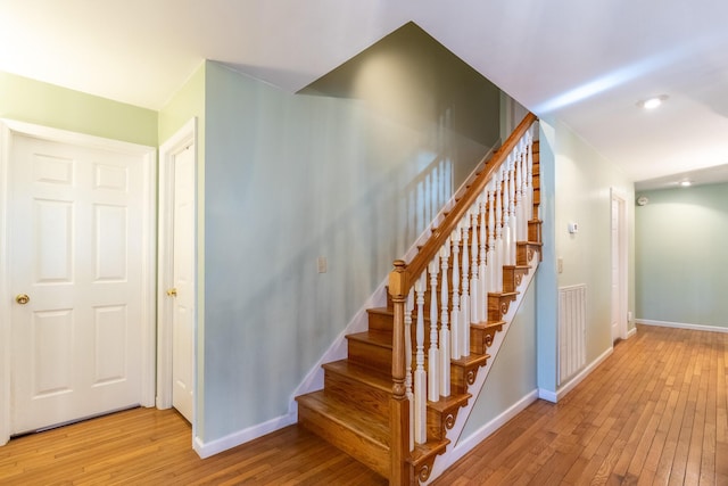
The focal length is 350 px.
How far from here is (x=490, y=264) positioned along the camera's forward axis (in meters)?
2.44

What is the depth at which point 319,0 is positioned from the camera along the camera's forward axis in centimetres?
158

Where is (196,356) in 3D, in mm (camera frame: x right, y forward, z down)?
(-1018, 2148, 690)

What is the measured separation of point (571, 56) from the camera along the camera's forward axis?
2012 millimetres

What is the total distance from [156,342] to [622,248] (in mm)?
5660

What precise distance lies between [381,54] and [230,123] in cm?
166

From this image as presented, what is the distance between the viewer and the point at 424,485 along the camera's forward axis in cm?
182

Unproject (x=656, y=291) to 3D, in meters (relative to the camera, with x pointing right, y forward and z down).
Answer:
(4.84, 5.86, 0.81)

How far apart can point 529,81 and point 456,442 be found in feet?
7.54

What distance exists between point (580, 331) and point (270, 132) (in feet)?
10.6

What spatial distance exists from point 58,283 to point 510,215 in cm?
327

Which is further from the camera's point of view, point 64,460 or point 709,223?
point 709,223

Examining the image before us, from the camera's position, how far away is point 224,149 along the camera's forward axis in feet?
7.14

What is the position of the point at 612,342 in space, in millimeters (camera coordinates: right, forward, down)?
(3019, 4301, 1202)

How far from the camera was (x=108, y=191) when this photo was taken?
2623 mm

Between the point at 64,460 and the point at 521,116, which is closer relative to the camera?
the point at 64,460

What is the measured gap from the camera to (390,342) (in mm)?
2547

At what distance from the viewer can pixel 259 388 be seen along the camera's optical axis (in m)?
2.30

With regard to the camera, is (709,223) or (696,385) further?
(709,223)

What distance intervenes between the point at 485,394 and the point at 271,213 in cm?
184

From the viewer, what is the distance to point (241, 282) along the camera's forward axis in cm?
222

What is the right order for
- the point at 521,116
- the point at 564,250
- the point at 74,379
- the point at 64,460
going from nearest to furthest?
the point at 64,460 < the point at 74,379 < the point at 564,250 < the point at 521,116

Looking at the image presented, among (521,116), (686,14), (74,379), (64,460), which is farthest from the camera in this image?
(521,116)
